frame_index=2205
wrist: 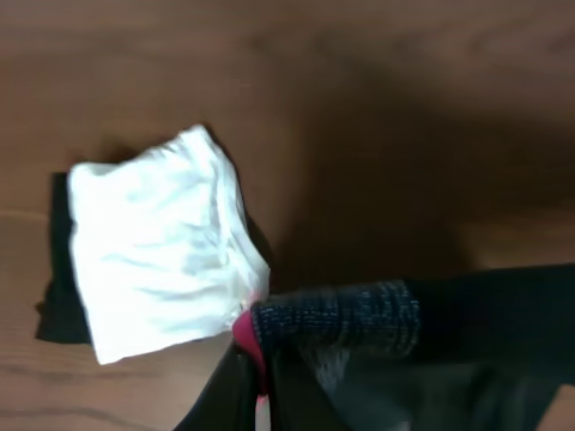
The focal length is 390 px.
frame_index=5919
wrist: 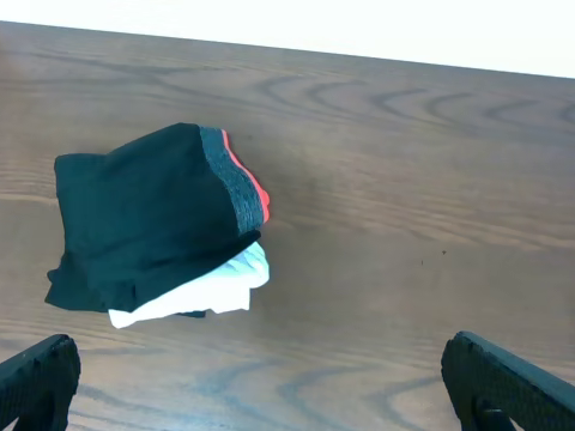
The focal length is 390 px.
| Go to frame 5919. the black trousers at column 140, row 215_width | 22.7 cm. |
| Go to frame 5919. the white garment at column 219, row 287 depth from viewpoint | 47.5 cm. |
